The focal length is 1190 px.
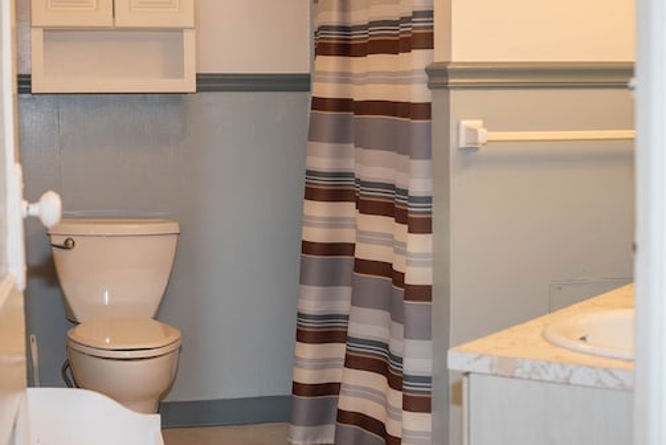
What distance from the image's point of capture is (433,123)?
119 inches

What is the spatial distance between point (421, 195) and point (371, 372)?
26.2 inches

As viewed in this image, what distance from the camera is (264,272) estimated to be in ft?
14.1

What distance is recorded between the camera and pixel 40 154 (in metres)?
4.04

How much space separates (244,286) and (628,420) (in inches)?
109

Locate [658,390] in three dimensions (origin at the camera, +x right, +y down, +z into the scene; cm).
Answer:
(32, 16, 116)

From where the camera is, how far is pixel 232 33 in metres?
4.19

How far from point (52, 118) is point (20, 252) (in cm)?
268

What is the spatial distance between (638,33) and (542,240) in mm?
1881

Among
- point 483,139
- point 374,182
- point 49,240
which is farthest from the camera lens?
point 49,240

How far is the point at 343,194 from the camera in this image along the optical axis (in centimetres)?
372

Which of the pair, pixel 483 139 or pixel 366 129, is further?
pixel 366 129

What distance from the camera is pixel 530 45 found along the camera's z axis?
2.96 metres

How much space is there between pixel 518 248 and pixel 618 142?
1.28 ft

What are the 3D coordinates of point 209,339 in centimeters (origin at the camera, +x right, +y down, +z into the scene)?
(-45, 42, 428)

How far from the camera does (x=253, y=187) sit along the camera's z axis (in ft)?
13.9

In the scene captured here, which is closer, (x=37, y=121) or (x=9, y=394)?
(x=9, y=394)

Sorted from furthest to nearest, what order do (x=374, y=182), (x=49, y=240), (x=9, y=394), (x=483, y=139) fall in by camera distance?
1. (x=49, y=240)
2. (x=374, y=182)
3. (x=483, y=139)
4. (x=9, y=394)

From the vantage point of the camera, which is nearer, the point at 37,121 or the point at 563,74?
the point at 563,74

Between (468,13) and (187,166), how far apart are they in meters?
1.55

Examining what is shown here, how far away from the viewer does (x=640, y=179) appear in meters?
1.18

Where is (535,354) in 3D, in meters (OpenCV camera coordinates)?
(0.29, 0.19, 1.70)

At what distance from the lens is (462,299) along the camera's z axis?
297 cm
